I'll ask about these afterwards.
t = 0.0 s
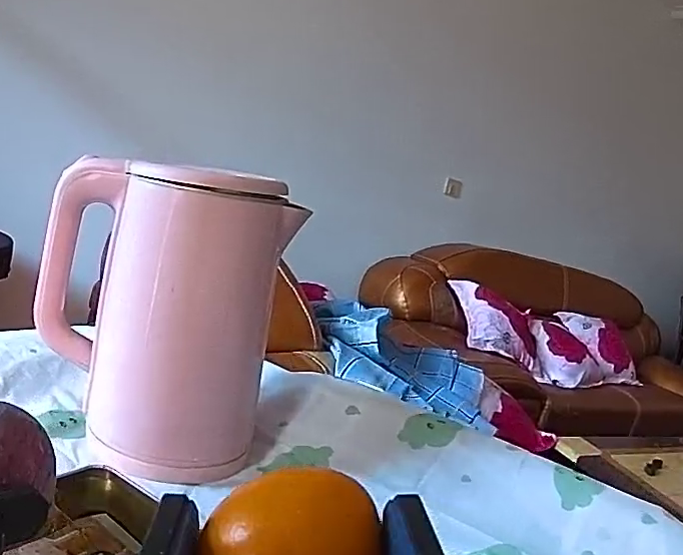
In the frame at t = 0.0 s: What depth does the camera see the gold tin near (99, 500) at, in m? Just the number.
0.34
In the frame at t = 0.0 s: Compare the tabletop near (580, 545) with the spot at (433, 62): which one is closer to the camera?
tabletop near (580, 545)
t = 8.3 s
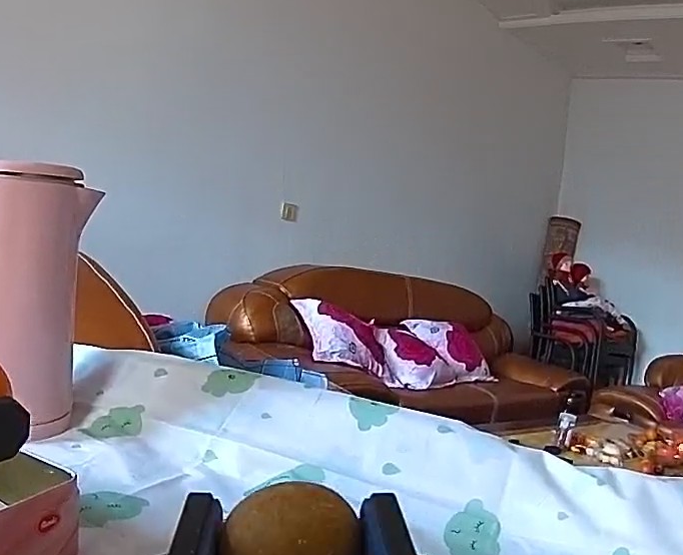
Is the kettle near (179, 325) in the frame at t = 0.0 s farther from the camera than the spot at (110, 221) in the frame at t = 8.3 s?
no
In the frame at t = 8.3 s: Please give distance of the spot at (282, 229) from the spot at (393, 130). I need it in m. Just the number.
0.98
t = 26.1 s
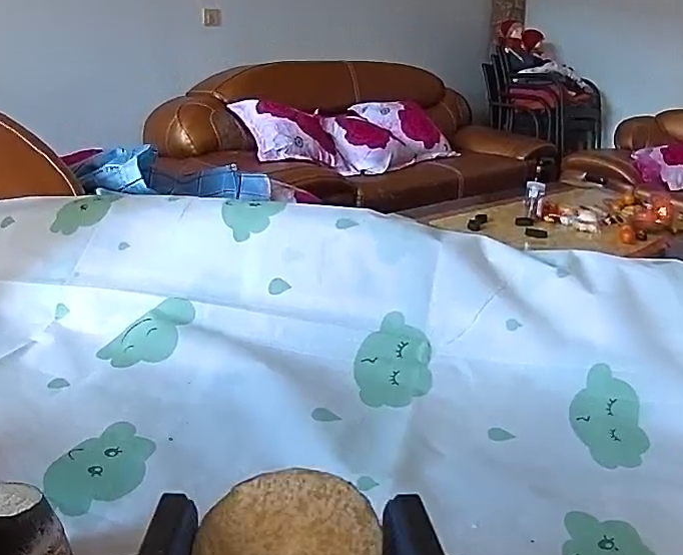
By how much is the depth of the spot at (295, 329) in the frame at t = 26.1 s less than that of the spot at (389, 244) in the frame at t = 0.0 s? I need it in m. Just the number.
2.64
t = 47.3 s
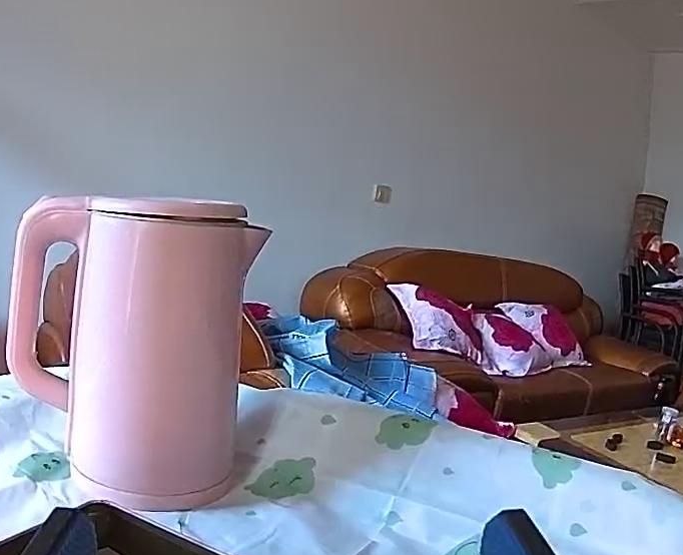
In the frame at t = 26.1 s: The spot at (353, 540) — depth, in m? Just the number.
0.10
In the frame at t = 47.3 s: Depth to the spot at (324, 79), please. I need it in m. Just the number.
2.90
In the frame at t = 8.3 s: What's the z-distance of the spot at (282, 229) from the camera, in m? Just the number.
3.19
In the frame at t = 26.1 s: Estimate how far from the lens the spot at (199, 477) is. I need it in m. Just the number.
0.24
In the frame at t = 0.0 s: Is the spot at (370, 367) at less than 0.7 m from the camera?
no
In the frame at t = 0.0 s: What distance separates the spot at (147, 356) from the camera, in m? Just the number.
0.43
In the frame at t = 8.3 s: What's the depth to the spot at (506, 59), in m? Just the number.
4.24
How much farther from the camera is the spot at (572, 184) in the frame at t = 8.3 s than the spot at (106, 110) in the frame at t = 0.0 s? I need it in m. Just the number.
2.41
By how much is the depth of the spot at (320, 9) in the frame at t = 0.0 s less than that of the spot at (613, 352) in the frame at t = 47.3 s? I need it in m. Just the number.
0.73
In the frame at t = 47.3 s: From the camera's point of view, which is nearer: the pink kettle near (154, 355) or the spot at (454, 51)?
pink kettle near (154, 355)
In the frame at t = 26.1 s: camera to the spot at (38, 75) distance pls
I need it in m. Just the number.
2.29
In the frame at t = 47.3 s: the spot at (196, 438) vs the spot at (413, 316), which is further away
spot at (413, 316)
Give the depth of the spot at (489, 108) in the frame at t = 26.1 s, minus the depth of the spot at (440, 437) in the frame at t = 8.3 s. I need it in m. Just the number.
3.79
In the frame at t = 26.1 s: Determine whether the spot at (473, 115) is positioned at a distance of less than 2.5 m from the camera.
no
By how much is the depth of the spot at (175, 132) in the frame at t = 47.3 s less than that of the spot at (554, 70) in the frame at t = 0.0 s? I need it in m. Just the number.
0.69
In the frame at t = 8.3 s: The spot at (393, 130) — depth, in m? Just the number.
3.61
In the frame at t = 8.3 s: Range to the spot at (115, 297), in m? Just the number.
1.48
